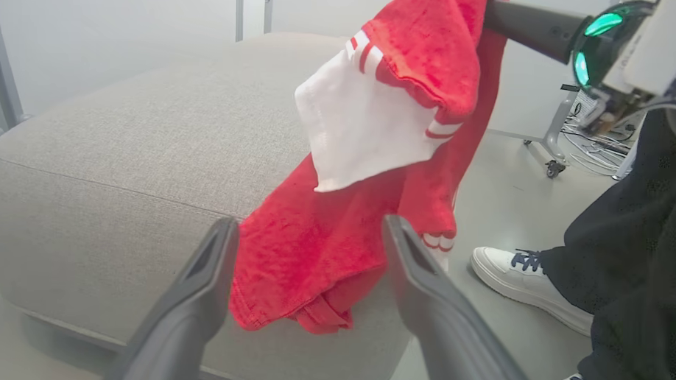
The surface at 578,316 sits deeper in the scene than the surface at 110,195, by 361 mm.
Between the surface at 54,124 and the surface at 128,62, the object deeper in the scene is the surface at 128,62.
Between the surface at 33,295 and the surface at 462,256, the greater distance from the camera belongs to the surface at 462,256.
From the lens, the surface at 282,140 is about 419 mm away.
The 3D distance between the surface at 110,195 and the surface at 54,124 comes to 159 mm.
